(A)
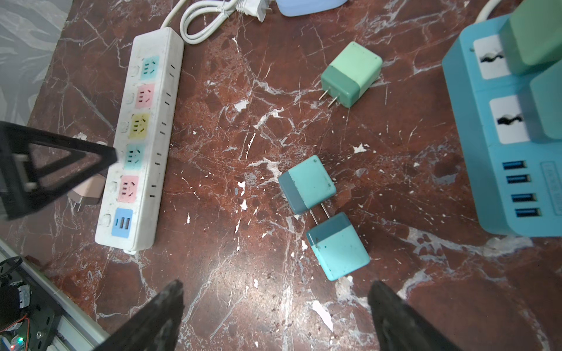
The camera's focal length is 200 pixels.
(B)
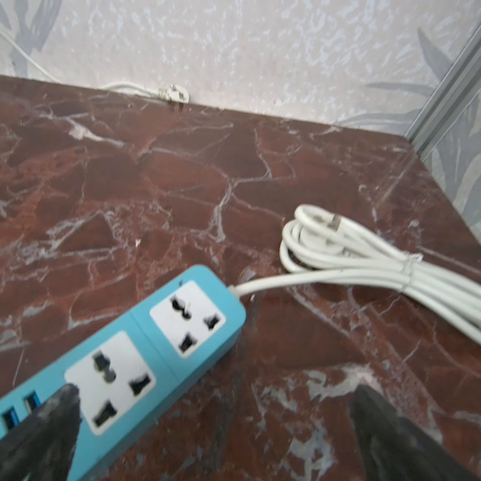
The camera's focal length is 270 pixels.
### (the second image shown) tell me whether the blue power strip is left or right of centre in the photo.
Left.

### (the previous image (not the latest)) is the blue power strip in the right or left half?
Right.

